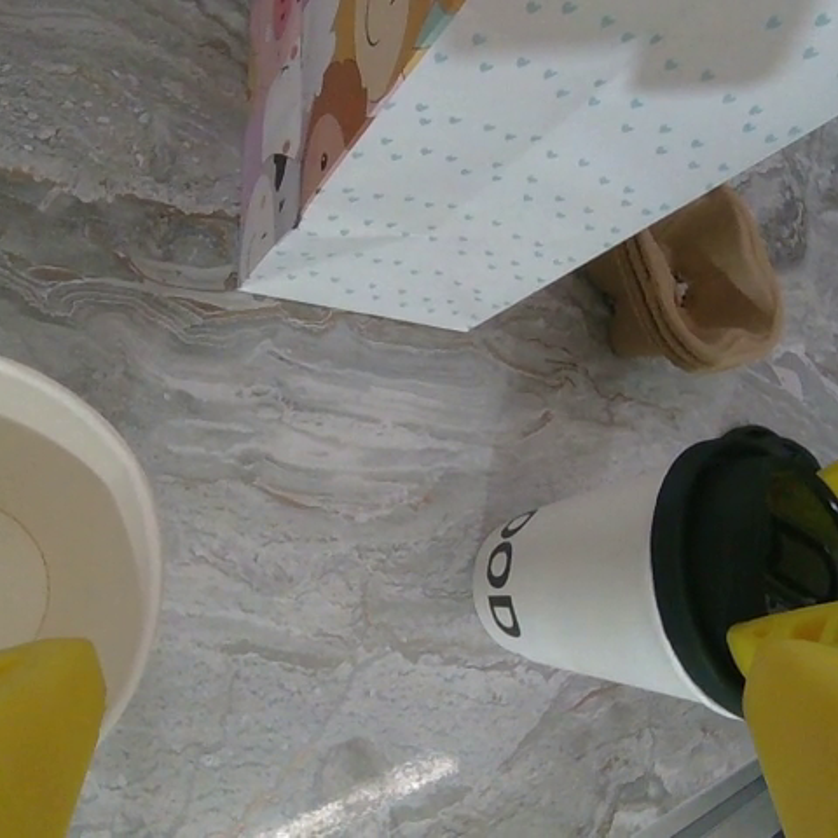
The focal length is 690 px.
### Lateral shift needed to align the end effector with the white paper cup near x=4, y=515 (mm)? Digits only. Positive means right.
-129

### Forward gap along the approach axis between gripper tips and the white paper cup near x=4, y=515 (mm)? Digits only.
106

